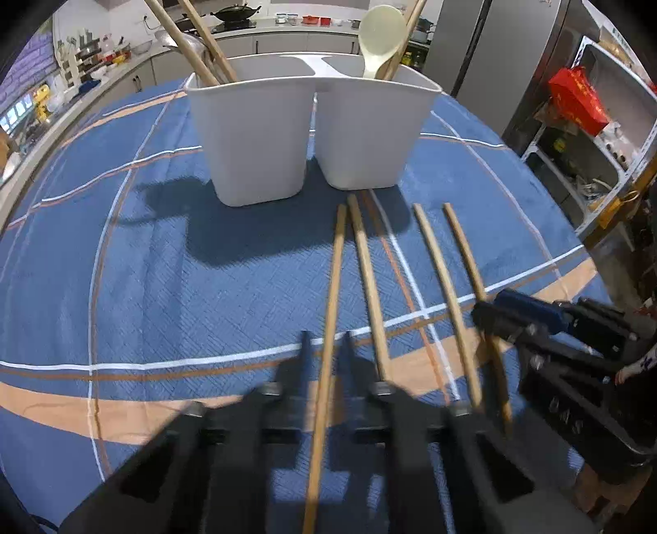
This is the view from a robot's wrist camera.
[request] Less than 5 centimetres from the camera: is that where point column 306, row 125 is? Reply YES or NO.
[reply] NO
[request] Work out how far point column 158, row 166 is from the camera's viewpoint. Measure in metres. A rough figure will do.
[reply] About 0.18 metres
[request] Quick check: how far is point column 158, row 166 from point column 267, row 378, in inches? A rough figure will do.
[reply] About 8 inches
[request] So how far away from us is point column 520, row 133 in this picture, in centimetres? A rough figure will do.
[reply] About 95 centimetres
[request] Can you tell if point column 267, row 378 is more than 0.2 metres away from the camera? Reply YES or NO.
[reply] NO
